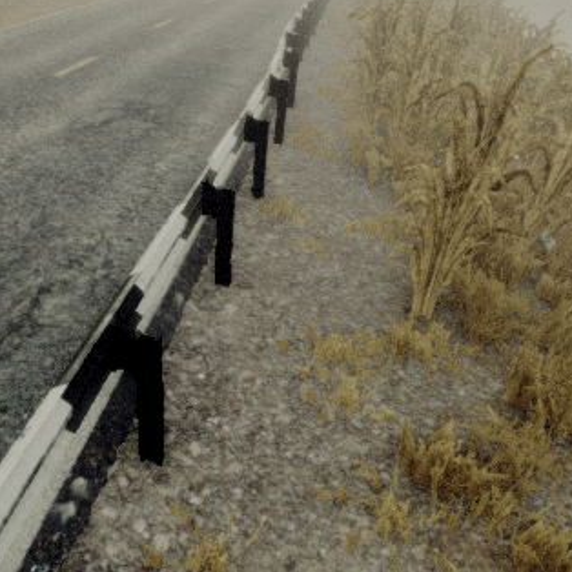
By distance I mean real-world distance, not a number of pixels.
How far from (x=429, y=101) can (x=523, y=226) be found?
9.23 feet

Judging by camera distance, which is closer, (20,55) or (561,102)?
(561,102)

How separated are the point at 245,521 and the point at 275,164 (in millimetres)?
5432

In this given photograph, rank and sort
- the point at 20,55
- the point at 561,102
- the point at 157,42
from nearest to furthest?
the point at 561,102 < the point at 20,55 < the point at 157,42

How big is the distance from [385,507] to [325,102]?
8791mm

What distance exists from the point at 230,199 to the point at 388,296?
168cm

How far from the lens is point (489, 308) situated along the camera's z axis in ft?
14.9

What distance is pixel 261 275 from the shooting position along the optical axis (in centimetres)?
533

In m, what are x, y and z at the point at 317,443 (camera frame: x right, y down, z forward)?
(0.18, 0.98, 3.68)

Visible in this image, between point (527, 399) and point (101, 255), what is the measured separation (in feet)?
11.5

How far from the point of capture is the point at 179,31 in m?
14.6

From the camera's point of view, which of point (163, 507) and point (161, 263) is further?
point (161, 263)

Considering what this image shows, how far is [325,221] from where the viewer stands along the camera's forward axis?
6451 millimetres

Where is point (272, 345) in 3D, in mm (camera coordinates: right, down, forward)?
(-123, 452, 4478)

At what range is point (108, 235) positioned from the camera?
528cm

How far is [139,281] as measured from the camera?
3.40 meters

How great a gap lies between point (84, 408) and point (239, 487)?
1.06 m

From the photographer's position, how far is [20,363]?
3.70 metres

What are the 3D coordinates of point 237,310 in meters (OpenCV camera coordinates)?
(-0.42, 0.20, 4.80)

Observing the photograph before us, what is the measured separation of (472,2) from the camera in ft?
51.9

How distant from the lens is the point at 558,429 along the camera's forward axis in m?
3.95

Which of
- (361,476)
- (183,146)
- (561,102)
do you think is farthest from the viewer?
(561,102)
